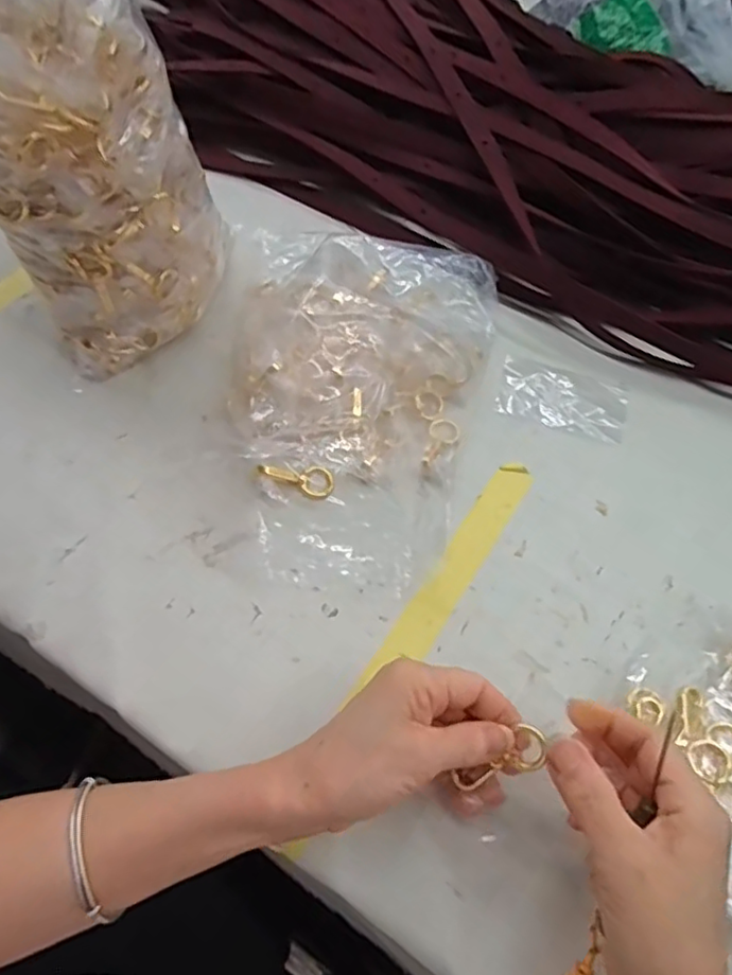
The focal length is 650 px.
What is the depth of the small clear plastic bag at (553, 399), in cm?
46.1
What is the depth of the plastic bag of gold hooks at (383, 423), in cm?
42.5
